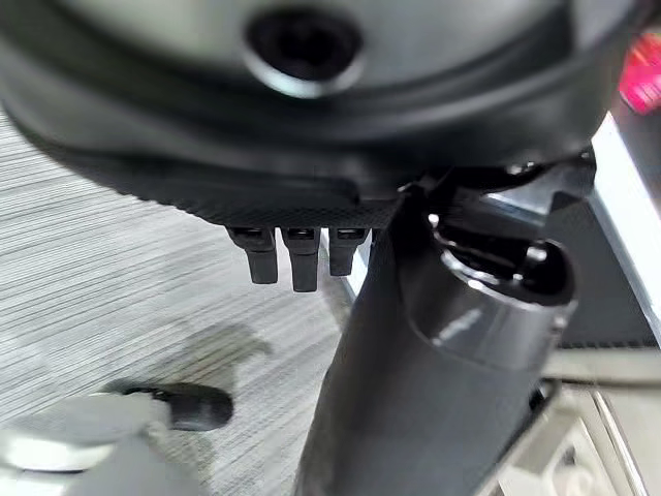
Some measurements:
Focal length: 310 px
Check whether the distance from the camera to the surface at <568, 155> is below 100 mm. yes
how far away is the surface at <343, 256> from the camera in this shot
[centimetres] About 15.2 cm.
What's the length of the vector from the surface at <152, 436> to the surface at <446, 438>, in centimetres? Around 27.7 cm.
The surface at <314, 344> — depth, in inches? It's roughly 26.0 in from the lens.
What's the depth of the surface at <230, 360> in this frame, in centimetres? 58.7 cm.
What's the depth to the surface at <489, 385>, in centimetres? 6.4 cm.
